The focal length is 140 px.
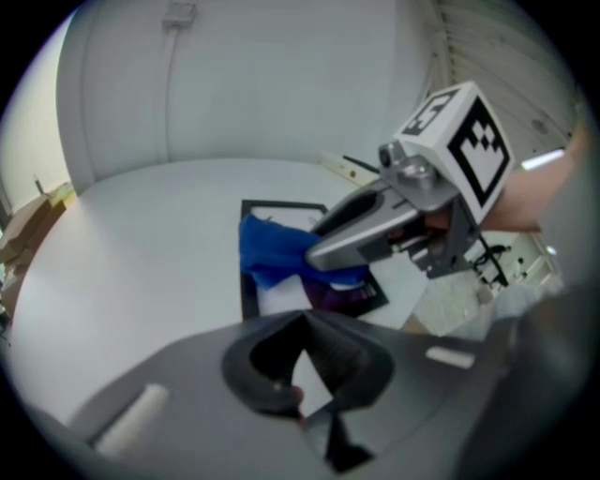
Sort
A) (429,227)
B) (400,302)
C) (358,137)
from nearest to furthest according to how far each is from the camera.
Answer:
(429,227) → (400,302) → (358,137)

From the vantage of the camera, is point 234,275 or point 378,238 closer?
point 378,238

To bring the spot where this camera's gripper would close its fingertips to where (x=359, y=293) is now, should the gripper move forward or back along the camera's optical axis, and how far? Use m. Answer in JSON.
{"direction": "forward", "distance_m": 0.037}

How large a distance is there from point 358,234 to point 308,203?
17.0 cm

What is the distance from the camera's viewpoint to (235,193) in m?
0.242

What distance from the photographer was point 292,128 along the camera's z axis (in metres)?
0.481

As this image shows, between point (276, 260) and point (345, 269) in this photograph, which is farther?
point (345, 269)

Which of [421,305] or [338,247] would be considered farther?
[421,305]

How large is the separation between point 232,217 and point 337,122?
27.80 inches

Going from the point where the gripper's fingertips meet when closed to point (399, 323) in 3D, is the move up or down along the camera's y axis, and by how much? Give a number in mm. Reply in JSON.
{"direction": "down", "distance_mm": 46}

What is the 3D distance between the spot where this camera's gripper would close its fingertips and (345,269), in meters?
0.053

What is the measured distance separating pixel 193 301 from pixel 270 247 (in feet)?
0.282

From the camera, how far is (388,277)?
18.2 cm

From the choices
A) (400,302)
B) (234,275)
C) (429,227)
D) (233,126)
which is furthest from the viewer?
(233,126)

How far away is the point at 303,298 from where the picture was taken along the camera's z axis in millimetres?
130

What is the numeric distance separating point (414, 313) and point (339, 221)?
1822mm

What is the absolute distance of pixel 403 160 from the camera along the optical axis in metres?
0.092

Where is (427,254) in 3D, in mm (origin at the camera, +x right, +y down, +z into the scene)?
(114, 13, 104)

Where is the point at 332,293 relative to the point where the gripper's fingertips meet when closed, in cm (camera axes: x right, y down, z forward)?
(2.4, 0.3, 3.1)

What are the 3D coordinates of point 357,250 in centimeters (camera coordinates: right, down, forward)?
(4.1, 0.8, 10.0)

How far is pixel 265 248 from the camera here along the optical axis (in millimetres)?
109

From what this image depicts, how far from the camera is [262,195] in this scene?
0.259 meters

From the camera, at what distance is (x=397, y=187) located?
0.328 feet

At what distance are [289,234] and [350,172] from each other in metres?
0.496

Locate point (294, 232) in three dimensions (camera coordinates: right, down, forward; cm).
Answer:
(-0.6, -0.6, 12.8)

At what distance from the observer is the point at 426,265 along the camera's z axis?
0.110 m

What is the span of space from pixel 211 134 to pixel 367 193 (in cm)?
52.6
